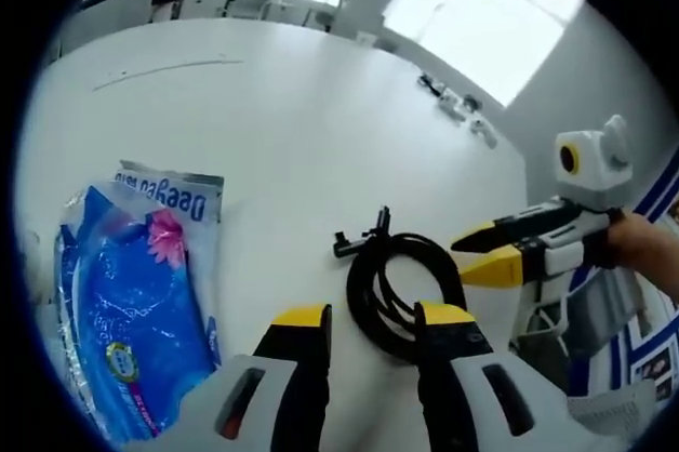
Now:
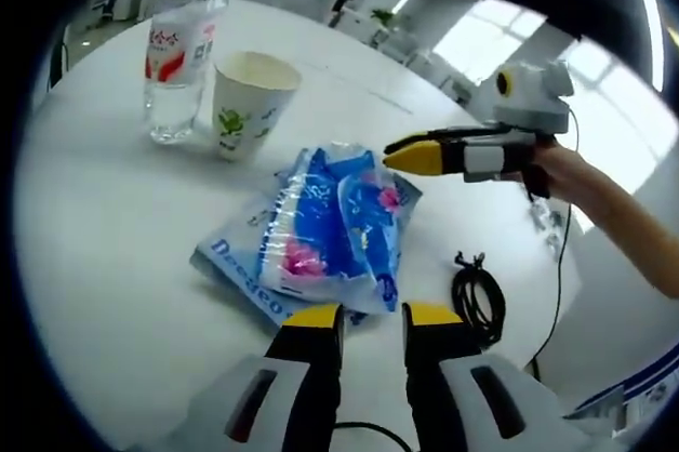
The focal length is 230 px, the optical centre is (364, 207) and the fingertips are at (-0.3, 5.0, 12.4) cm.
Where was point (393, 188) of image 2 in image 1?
[162, 207]
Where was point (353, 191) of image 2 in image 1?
[91, 278]
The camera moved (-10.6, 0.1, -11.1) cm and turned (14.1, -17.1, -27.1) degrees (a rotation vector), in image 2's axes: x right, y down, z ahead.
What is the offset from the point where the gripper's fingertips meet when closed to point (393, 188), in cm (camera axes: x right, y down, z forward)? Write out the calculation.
Match in image 1: (162, 207)
Lens distortion: too large to triangulate
Depth ~ 24.1 cm
Right of the camera = (x - centre x) * depth / focal length = (393 - 364) * 24.1 / 230 = 3.0 cm
Down from the camera = (y - centre y) * depth / focal length = (188 - 207) * 24.1 / 230 = -2.0 cm
From the fingertips = (right, down, depth) - fingertips = (3.0, -2.0, 24.1) - (-0.3, 5.0, 12.4) = (3.3, -7.0, 11.7) cm
Between the fingers? no
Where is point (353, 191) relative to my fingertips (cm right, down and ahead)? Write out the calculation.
Match in image 1: (91, 278)
Lens distortion: too large to triangulate
Depth ~ 19.1 cm
Right of the camera = (x - centre x) * depth / focal length = (353 - 364) * 19.1 / 230 = -0.9 cm
Down from the camera = (y - centre y) * depth / focal length = (191 - 207) * 19.1 / 230 = -1.3 cm
From the fingertips = (right, down, depth) - fingertips = (-0.9, -1.3, 19.1) - (-0.3, 5.0, 12.4) = (-0.6, -6.3, 6.7) cm
Between the fingers? no
